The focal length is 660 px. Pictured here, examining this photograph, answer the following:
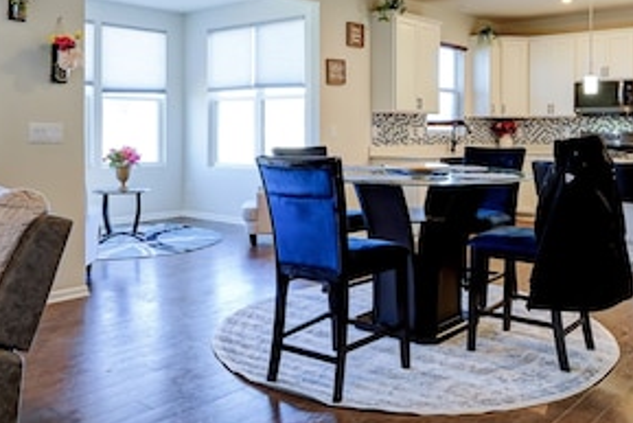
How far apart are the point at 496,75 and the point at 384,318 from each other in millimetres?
5368

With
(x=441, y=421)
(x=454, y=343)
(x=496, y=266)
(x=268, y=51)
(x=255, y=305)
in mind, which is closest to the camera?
(x=441, y=421)

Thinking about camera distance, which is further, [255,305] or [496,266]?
[496,266]

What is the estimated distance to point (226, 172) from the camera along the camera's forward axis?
815cm

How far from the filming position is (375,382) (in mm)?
2919

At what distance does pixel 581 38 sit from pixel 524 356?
5583 millimetres

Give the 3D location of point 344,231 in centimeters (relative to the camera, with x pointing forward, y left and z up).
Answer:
(263, -13, -7)

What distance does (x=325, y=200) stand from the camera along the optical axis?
2636mm

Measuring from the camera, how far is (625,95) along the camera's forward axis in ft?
23.3

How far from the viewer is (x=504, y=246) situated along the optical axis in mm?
3007

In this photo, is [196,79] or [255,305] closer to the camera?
[255,305]

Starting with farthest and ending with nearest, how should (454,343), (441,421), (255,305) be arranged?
(255,305)
(454,343)
(441,421)

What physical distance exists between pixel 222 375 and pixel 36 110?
7.78 ft

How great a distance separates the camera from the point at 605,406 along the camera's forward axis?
2607 mm

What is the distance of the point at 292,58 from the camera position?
7.40 meters

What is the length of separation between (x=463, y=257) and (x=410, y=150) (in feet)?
12.3

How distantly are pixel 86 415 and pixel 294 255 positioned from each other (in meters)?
0.99

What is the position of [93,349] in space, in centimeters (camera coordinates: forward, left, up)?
(354, 109, -67)

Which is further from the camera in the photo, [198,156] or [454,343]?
[198,156]

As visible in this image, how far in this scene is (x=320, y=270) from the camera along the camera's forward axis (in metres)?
2.76

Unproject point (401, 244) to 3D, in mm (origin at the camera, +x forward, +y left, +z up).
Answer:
(3055, -409, -145)

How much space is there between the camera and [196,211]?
8.60 meters

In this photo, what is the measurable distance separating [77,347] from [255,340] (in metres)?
0.89
